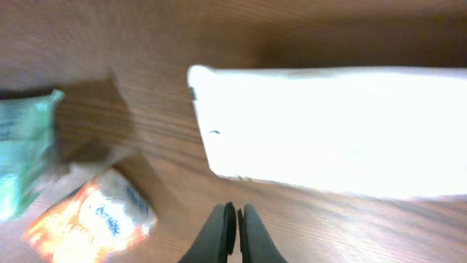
Question: Is the teal packet leftward or rightward of the gripper?
Answer: Left

Question: In gripper-forward terms, how far away is the teal packet from the tips?
Answer: About 4 centimeters

